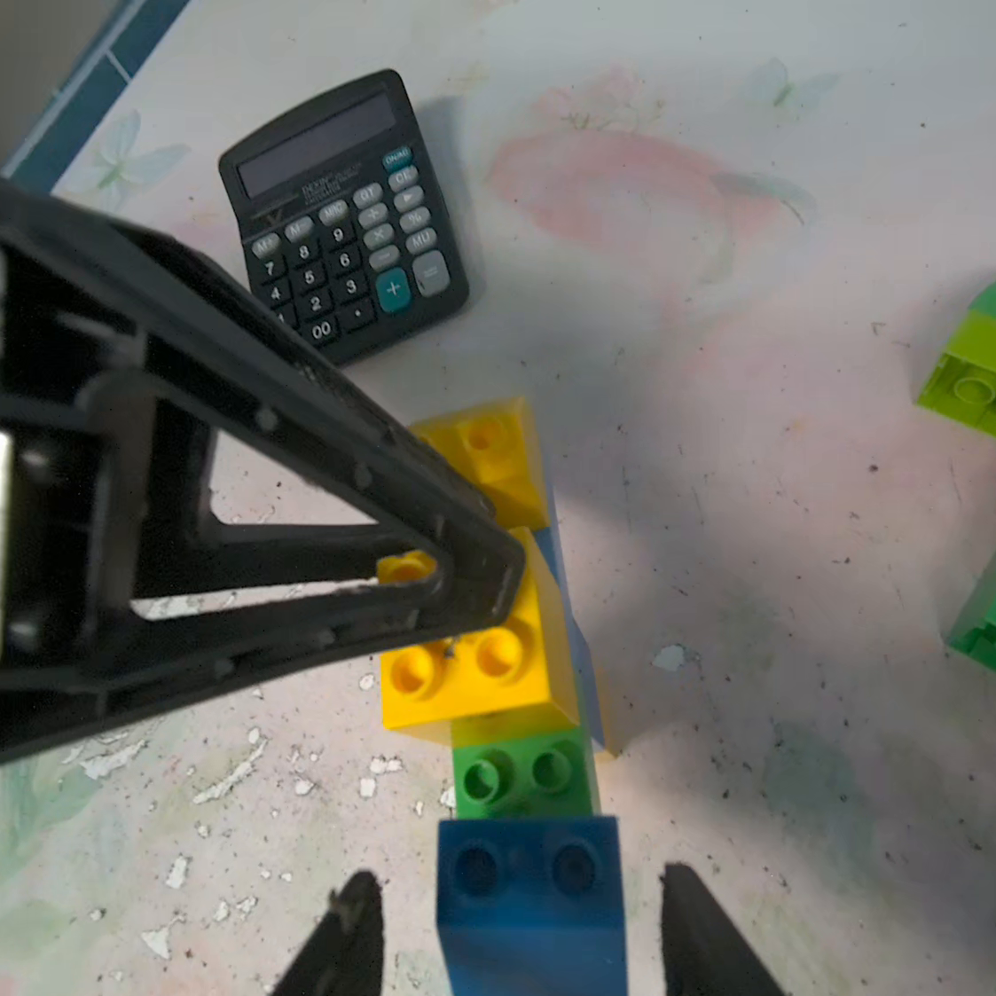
1. When the blue brick near <529, 877> is moved over to the black calculator, does it end up farther from the camera or closer to it?
farther
2. Horizontally, relative to the black calculator, is the yellow brick near <488, 437> left or right in the picture?
right
3. Could you work out how the green brick near <523, 778> must move to reach the yellow brick near <488, 437>, in terms of the camera's left/right, up/down and forward/back?
left by 0.3 inches / up by 2.7 inches / forward by 0.5 inches
4. Relative to the black calculator, tell me if the blue brick near <529, 877> is right or left in the image.
right
